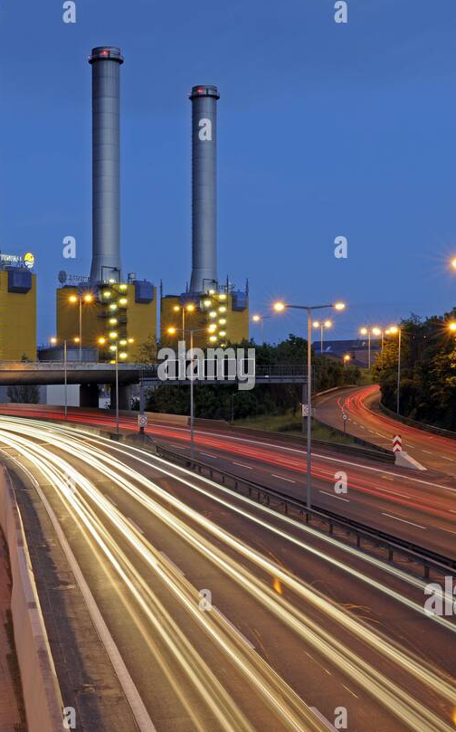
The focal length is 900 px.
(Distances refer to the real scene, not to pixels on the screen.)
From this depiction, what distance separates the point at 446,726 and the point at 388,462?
4541 cm

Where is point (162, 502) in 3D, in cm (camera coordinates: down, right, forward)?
(664, -318, 4317)

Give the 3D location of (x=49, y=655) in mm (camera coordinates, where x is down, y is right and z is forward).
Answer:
(5102, -3144, 15531)

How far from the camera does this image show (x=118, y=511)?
40589 millimetres

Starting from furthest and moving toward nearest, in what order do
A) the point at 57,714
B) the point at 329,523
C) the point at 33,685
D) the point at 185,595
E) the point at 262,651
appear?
the point at 329,523
the point at 185,595
the point at 262,651
the point at 33,685
the point at 57,714

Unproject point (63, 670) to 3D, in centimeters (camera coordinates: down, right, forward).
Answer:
(647, -348, 1868)

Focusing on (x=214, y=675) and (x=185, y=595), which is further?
(x=185, y=595)

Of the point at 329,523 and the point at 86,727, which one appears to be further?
the point at 329,523

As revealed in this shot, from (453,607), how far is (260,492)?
2256cm

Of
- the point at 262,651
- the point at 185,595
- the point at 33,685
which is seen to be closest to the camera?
the point at 33,685

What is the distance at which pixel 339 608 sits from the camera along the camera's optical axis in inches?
917

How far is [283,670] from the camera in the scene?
18487 millimetres

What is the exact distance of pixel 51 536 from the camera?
34.6 metres

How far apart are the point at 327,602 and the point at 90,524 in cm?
1576

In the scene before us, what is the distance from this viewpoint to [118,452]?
208 feet

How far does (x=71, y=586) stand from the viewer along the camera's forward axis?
26300 mm

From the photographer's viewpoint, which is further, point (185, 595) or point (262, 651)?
point (185, 595)

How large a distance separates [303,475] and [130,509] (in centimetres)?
1621

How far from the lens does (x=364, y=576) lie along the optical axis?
2718 centimetres

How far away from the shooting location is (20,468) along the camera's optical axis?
5453cm

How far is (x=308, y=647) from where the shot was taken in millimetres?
19974

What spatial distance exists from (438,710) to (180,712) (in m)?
4.67

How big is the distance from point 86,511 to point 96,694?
77.0 ft
